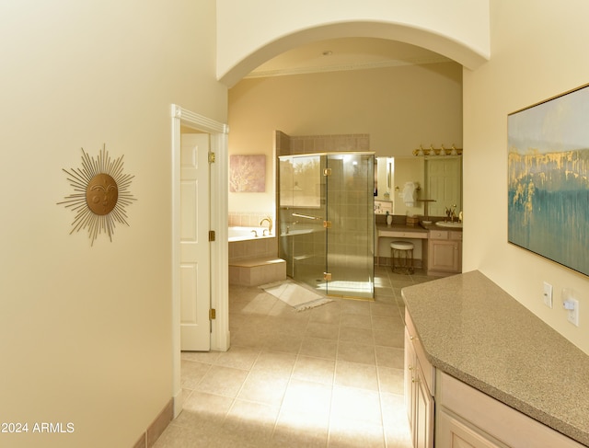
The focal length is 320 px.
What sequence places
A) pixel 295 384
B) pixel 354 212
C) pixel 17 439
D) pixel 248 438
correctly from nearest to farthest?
1. pixel 17 439
2. pixel 248 438
3. pixel 295 384
4. pixel 354 212

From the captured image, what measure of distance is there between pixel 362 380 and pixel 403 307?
5.63 ft

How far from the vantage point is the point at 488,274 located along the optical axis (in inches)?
91.6

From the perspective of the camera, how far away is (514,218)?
6.06 ft

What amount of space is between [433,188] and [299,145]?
2515 millimetres

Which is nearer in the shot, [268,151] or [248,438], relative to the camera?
[248,438]

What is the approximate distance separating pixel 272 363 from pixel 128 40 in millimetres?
2531

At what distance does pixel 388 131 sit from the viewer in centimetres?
566

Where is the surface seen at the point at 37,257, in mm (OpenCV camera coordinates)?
(-933, 120, 1166)

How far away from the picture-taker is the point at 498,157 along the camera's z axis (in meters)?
2.12

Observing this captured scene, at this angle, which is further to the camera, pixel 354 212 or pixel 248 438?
pixel 354 212

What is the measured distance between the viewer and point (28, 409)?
1.14 metres

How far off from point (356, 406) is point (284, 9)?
2.97 metres

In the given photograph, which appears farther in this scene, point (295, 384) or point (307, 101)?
point (307, 101)

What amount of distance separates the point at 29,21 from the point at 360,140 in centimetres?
512

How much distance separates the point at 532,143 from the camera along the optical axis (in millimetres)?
1631

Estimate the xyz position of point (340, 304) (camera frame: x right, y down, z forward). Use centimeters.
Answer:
(63, 108, 432)

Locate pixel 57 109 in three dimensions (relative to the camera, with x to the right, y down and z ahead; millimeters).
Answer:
(-908, -437, 1231)

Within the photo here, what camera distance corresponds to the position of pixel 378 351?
302cm

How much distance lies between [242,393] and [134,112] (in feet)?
6.62

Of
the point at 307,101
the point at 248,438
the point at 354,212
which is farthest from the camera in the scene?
the point at 307,101

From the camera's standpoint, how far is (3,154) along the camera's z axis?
1040mm

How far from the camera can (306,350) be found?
9.93 ft
